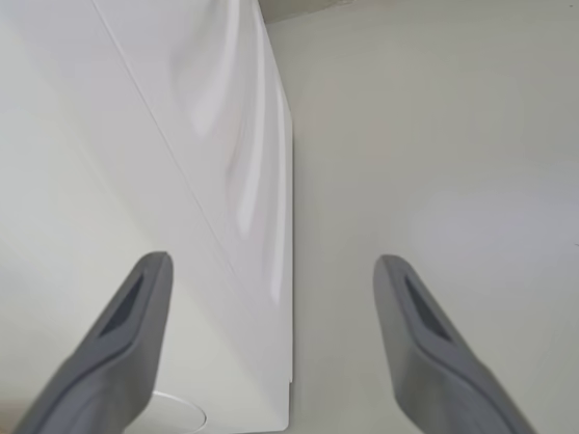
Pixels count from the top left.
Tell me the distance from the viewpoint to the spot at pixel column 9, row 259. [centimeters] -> I'd estimate 23.6 cm.
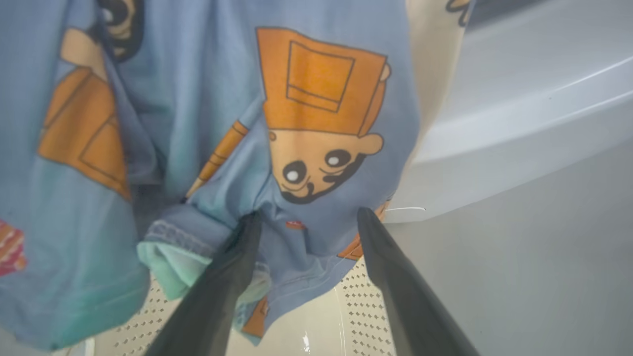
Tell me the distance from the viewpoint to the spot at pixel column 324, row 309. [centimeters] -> I'd estimate 32.5 cm.
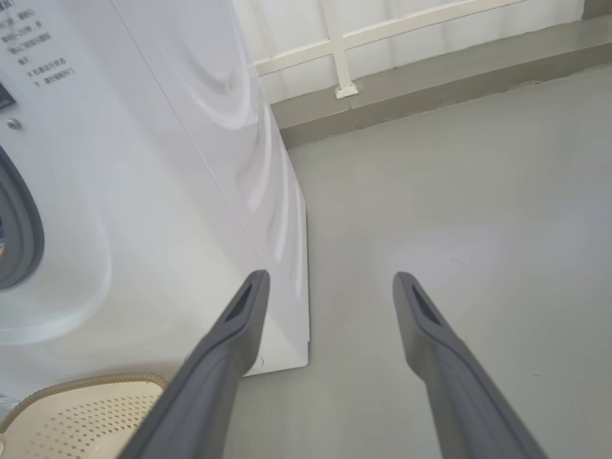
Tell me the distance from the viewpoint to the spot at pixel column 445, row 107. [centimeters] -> I'd estimate 76.9 cm.
